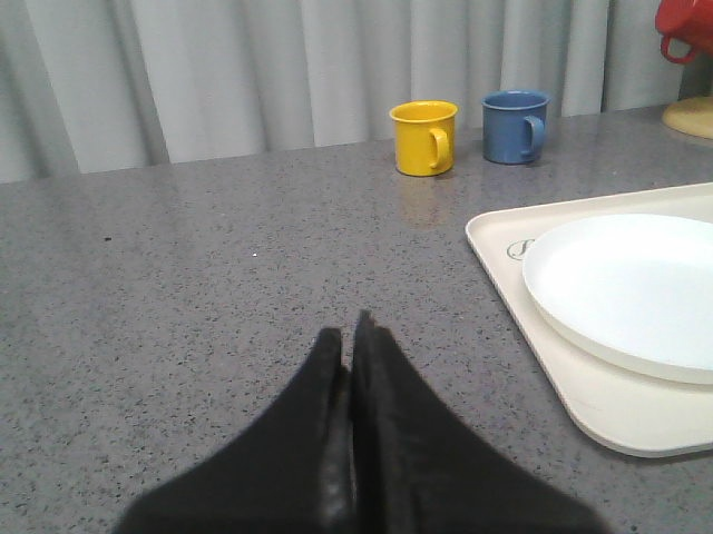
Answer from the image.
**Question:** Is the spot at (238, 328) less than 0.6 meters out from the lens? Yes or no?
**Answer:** yes

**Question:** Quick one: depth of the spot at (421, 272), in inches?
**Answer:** 17.6 inches

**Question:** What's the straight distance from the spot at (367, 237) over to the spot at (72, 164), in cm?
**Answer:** 47.3 centimeters

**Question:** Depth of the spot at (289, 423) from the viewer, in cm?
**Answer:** 8.0 centimeters

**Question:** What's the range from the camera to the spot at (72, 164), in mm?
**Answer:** 748 millimeters

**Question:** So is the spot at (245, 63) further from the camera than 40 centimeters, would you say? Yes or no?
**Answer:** yes

